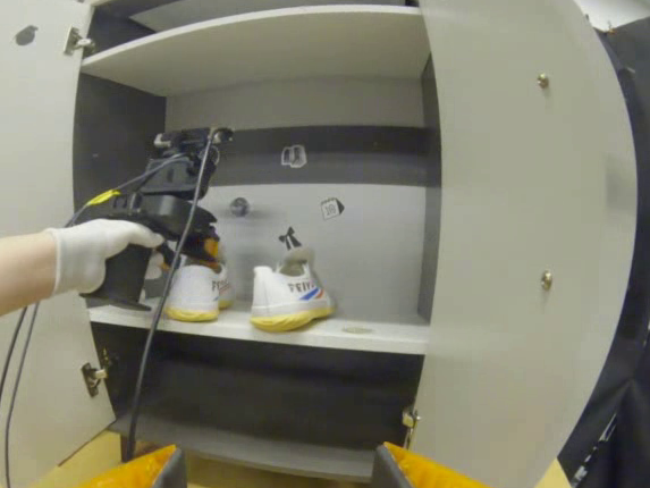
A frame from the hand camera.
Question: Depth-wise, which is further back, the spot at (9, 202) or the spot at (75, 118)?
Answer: The spot at (75, 118).

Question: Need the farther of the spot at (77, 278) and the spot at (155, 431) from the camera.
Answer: The spot at (155, 431).

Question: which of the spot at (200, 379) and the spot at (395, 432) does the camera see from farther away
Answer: The spot at (200, 379).

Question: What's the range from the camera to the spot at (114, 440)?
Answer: 51.5 cm.

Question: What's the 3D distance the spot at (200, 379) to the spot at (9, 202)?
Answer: 49.0 cm.

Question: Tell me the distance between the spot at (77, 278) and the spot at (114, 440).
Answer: 51.5 cm.

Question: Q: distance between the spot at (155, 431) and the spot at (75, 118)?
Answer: 55.0 cm.

